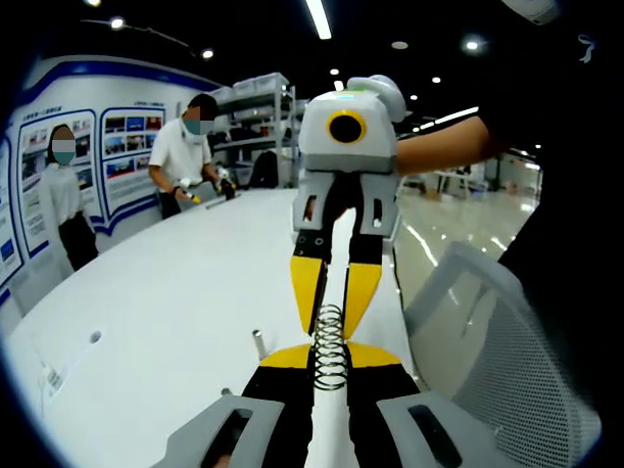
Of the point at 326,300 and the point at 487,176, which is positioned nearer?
the point at 326,300

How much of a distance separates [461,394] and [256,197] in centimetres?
144.0

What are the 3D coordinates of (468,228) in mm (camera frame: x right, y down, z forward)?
(2383, -113, 2686)

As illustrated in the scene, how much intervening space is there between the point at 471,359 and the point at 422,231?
9.219 feet

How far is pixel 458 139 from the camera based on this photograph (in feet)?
0.84

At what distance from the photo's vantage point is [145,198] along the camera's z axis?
6.114 feet

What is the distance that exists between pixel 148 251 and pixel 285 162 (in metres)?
1.81

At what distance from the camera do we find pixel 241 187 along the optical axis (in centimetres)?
219.6

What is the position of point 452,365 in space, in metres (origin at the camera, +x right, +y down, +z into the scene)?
(0.195, 0.182, 0.212)

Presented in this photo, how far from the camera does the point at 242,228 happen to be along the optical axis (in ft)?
2.71

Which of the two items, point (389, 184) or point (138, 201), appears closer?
point (389, 184)

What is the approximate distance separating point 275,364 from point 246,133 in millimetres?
2484

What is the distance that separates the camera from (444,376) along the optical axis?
0.694ft

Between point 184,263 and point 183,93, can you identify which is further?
point 183,93

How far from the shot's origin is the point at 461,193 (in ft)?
13.93

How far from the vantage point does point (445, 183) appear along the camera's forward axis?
4417 mm

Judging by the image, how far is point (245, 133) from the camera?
2147mm

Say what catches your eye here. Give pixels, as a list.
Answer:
- spring (329,348)
